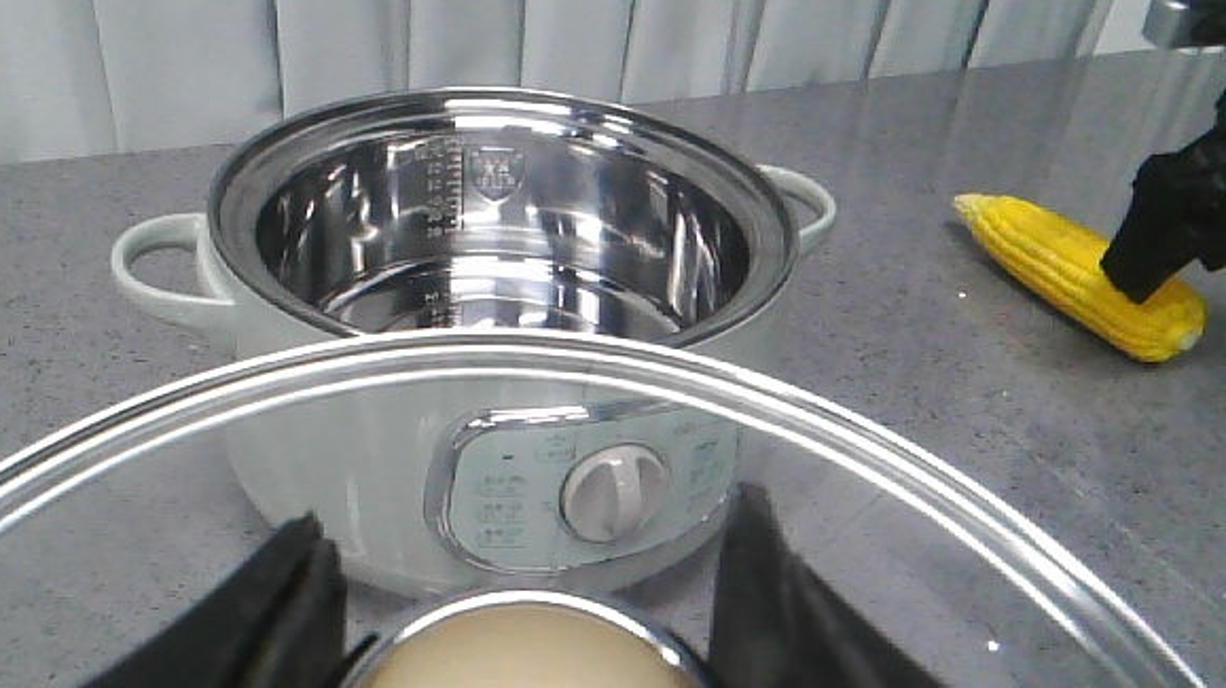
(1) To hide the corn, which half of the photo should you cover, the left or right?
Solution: right
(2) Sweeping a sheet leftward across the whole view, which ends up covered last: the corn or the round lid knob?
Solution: the round lid knob
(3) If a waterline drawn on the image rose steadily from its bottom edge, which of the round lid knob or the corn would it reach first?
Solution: the round lid knob
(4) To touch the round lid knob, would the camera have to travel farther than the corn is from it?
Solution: no
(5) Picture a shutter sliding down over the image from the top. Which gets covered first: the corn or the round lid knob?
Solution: the corn
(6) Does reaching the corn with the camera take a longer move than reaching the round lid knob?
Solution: yes
